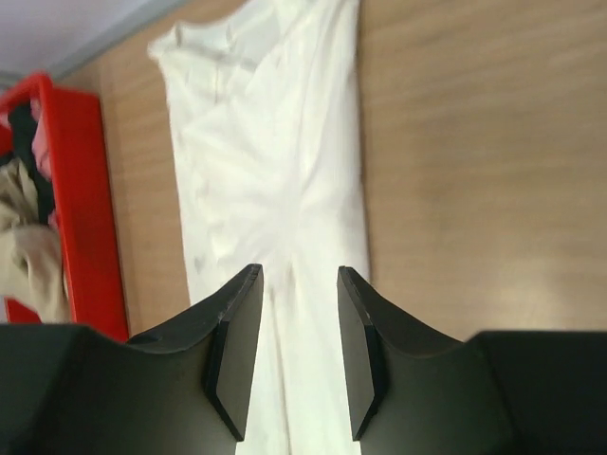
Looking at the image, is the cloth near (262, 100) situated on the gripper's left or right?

left

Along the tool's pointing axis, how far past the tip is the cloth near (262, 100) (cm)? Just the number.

22.8

